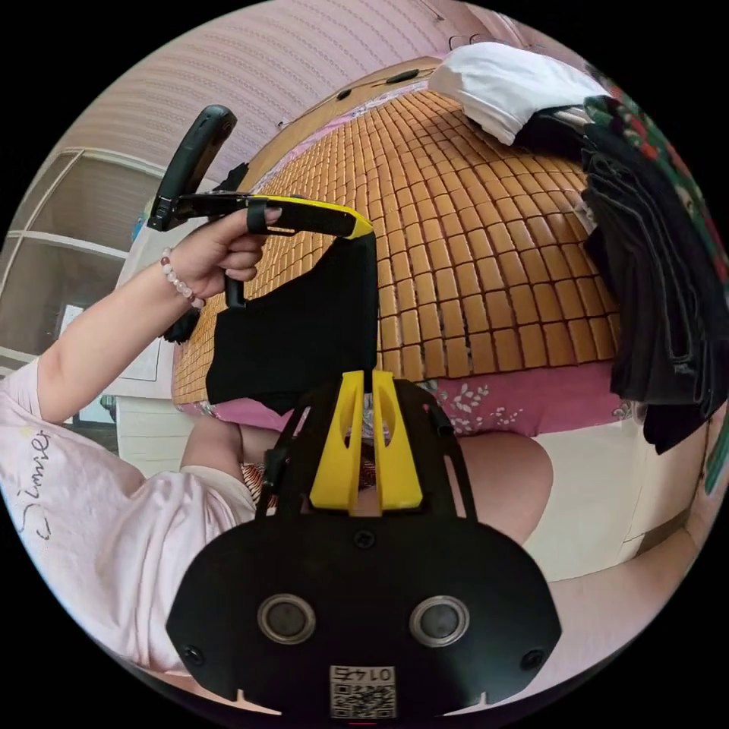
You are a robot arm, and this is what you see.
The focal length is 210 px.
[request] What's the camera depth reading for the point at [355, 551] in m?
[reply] Somewhere near 0.041 meters.
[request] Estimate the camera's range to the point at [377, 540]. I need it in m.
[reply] 0.043 meters or so.
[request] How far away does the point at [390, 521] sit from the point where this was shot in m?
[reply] 0.048 meters from the camera.
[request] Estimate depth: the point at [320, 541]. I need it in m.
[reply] About 0.043 meters.
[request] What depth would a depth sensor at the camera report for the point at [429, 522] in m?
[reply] It's 0.046 meters away.
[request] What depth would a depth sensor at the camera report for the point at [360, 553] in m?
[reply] 0.041 meters, roughly.
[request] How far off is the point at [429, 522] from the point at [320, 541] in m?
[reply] I get 0.029 meters.
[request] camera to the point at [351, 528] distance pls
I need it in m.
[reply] Its depth is about 0.046 meters.
